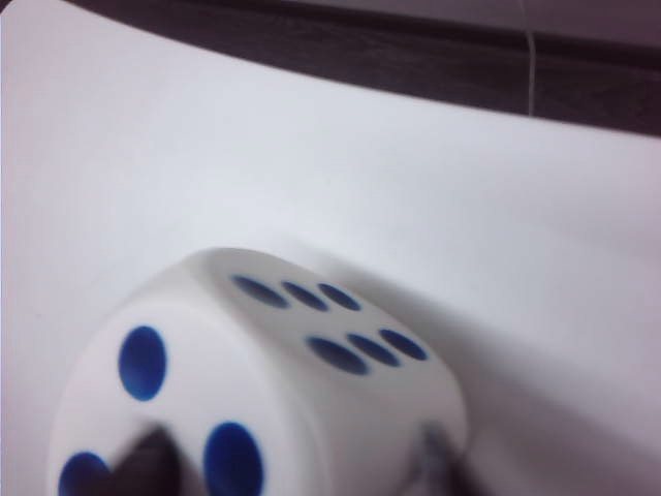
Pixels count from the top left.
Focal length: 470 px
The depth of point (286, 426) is 0.084 m.
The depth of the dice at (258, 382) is 0.088 m.
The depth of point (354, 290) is 0.182 m.
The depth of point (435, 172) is 0.172 m.
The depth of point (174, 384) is 0.097 m.
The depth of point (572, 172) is 0.150 m.
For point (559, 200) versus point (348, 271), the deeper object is point (348, 271).
